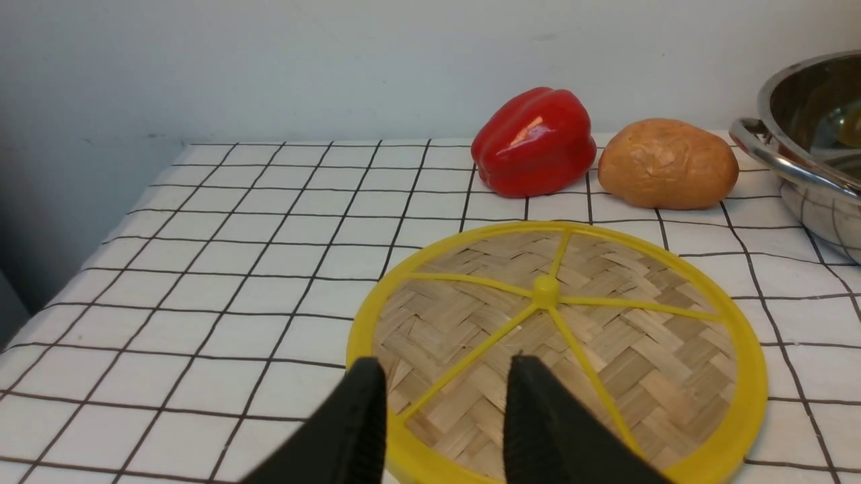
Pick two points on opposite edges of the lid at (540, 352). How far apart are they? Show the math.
Real size ≈ 22.2 cm
Endpoints: (346, 352), (763, 352)
Size in the image = 763 - 346 = 417 px
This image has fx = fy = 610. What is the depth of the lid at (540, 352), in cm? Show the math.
Distance = focal length · real size / size in the image = 610 · 22.2 / 417 = 32.5 cm
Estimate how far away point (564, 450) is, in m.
0.08
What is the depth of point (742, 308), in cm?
36.9
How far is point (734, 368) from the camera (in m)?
0.31
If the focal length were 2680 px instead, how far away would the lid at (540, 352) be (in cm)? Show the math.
Distance = focal length · real size / size in the image = 2680 · 22.2 / 417 = 142.7 cm
